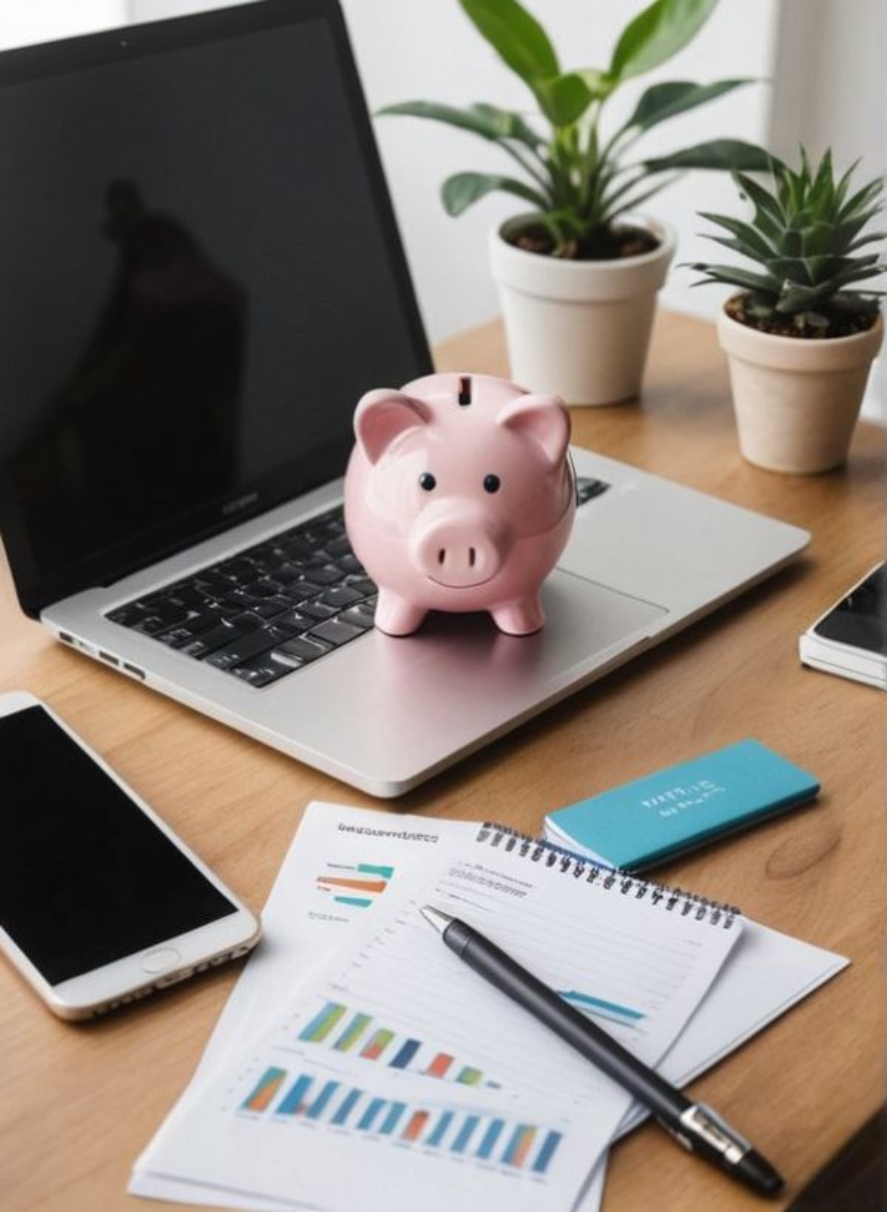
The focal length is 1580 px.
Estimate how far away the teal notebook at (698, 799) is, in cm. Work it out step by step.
Opposite edges: (569, 850), (796, 764)
Real size across the view ≈ 12.2 cm
Size in pixels = √((796 - 569)² + (850 - 764)²) = 243 px
Distance from the camera = focal length · real size / size in pixels = 1580 · 12.2 / 243 = 79.3 cm
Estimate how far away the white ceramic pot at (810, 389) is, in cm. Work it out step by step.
Opposite edges: (725, 304), (838, 467)
Real size across the view ≈ 14.2 cm
Size in pixels = √((838 - 725)² + (467 - 304)²) = 198 px
Distance from the camera = focal length · real size / size in pixels = 1580 · 14.2 / 198 = 113.3 cm
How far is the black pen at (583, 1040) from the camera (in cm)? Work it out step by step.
Opposite edges: (421, 908), (779, 1193)
Real size across the view ≈ 18.3 cm
Size in pixels = √((779 - 421)² + (1193 - 908)²) = 458 px
Distance from the camera = focal length · real size / size in pixels = 1580 · 18.3 / 458 = 63.1 cm
